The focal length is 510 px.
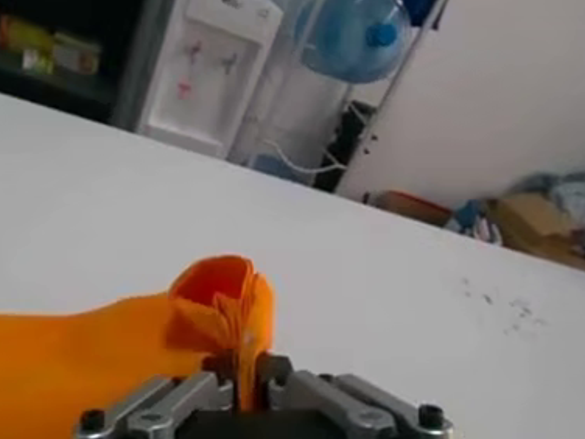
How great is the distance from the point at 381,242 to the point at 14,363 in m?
0.438

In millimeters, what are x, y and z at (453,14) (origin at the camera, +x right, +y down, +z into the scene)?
(572, -738, 1973)

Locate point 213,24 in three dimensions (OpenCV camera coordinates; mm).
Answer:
(-216, -527, 1387)

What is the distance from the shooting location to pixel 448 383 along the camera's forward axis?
42.5 centimetres

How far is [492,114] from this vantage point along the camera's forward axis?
7.394 feet

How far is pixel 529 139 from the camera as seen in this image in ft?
7.789

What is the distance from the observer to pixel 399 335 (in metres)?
0.453

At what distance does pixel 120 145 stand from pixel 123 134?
3.0cm

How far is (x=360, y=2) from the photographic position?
1.530 m

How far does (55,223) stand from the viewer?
369 mm

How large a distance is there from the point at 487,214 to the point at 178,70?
152.5 centimetres

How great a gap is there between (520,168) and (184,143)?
160.7cm

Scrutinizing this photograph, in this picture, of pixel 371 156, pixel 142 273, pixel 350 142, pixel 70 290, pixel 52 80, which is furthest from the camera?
pixel 371 156

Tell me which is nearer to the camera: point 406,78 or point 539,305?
point 539,305

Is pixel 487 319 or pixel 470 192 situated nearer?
pixel 487 319

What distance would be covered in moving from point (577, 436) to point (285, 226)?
309 mm

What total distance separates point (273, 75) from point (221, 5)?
0.491m

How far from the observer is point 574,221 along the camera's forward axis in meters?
2.335

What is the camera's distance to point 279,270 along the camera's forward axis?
18.02 inches

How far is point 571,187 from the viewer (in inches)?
95.48

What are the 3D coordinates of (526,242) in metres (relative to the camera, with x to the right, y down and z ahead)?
(0.927, 0.094, 2.191)

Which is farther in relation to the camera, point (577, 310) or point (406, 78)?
point (406, 78)

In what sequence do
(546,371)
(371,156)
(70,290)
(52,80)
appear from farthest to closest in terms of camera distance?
(371,156)
(52,80)
(546,371)
(70,290)
